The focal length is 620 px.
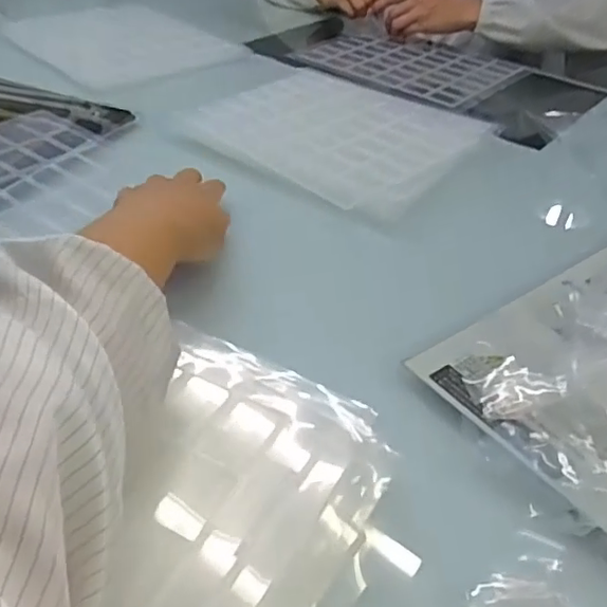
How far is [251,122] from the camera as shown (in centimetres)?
66.3

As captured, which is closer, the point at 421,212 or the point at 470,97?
the point at 421,212

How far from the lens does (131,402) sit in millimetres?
254

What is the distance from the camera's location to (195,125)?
66.6 cm

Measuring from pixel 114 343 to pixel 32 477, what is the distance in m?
0.081

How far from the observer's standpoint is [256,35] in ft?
3.316

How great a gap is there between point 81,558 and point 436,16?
0.992 metres

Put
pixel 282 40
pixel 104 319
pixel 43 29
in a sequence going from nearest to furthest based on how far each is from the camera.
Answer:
1. pixel 104 319
2. pixel 43 29
3. pixel 282 40

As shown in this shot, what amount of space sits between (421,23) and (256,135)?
1.634ft

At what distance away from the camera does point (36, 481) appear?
18.0 cm

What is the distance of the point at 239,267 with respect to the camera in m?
0.550

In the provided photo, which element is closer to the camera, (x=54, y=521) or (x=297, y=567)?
(x=54, y=521)

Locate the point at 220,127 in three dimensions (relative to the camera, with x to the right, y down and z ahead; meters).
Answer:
(-0.089, -0.188, 0.658)

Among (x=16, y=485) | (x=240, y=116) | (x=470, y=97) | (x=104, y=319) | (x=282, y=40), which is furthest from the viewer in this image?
(x=282, y=40)

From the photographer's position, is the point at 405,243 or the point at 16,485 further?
the point at 405,243

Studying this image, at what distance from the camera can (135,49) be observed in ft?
3.314

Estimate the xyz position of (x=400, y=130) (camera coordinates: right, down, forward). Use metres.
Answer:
(0.107, -0.191, 0.679)

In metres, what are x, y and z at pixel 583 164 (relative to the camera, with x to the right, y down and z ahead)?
(0.299, -0.149, 0.658)

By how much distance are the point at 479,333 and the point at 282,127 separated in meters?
0.326

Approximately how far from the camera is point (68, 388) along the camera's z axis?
0.209 metres

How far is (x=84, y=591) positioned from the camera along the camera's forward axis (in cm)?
19.3

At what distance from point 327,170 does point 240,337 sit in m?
0.176

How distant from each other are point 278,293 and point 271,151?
0.489ft
